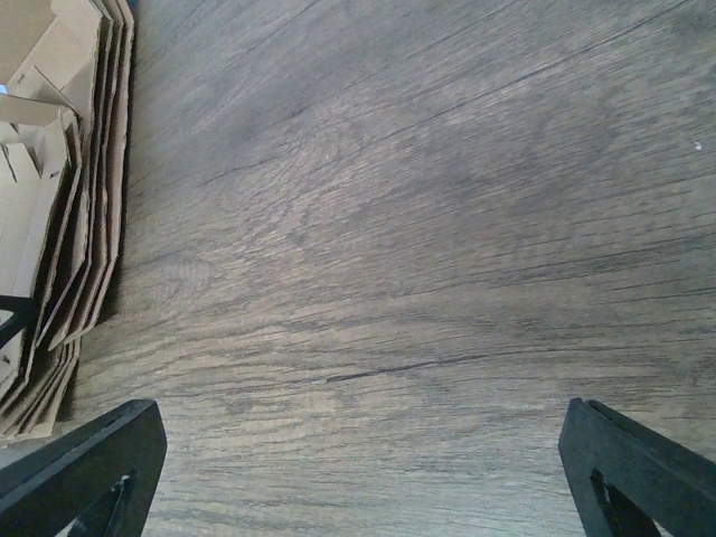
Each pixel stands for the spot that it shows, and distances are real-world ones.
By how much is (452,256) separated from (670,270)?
0.075m

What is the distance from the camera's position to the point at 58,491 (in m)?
0.064

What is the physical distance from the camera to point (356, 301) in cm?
20.5

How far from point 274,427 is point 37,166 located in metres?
0.409

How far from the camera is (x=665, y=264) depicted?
13.8cm

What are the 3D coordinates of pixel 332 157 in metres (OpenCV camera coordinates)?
(-0.012, -0.060, 0.234)

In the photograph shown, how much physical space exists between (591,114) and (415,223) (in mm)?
79

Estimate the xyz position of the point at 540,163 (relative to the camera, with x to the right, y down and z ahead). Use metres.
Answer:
(0.072, -0.040, 0.168)

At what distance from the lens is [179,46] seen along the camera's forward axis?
1.203ft

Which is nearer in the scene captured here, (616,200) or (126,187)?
(616,200)

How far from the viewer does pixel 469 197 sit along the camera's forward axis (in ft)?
0.600

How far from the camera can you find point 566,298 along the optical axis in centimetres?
15.3

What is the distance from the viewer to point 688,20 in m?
0.149

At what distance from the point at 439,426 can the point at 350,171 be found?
129 mm

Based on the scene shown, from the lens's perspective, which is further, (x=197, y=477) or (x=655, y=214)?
(x=197, y=477)

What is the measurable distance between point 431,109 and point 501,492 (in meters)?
0.162

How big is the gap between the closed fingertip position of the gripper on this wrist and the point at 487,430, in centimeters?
8.2

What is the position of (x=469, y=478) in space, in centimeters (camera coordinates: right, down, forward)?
(4.1, 7.7, 15.9)

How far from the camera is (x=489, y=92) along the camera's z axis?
0.617 feet

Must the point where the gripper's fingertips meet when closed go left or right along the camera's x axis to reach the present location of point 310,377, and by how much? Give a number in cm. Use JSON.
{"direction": "left", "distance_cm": 2.3}

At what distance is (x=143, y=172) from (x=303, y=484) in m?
0.280

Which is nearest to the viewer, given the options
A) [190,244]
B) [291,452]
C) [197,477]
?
[291,452]

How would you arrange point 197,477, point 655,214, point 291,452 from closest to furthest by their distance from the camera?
1. point 655,214
2. point 291,452
3. point 197,477

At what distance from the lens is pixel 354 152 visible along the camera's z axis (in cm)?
22.6

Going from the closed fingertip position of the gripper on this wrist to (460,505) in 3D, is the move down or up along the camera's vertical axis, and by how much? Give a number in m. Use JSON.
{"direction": "down", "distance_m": 0.052}

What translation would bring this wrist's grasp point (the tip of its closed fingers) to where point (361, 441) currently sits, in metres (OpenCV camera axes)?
(0.001, 0.040, 0.092)

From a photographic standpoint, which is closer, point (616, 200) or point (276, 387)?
point (616, 200)
